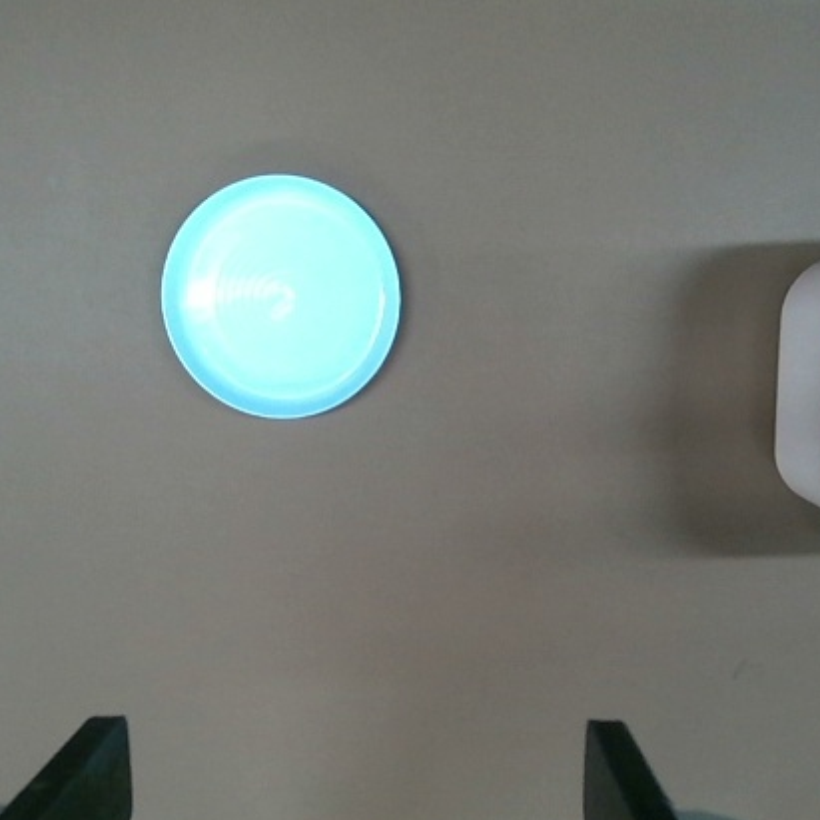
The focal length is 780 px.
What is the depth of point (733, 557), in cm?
66.0
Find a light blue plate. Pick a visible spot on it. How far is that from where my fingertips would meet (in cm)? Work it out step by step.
Where the fingertips would meet: at (356, 763), depth ≈ 16.4 cm
Light blue plate: at (282, 274), depth ≈ 60.6 cm
Ahead = object depth - fingertip depth = 60.6 - 16.4 = 44.2 cm
Right of the fingertips ≈ -8.6 cm
Down from the fingertips ≈ -21.7 cm
Straight-line distance = √(ahead² + right² + down²) = √(44.2² + (-8.6)² + (-21.7)²) = 50.0 cm
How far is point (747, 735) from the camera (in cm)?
68.9
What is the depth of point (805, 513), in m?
0.66
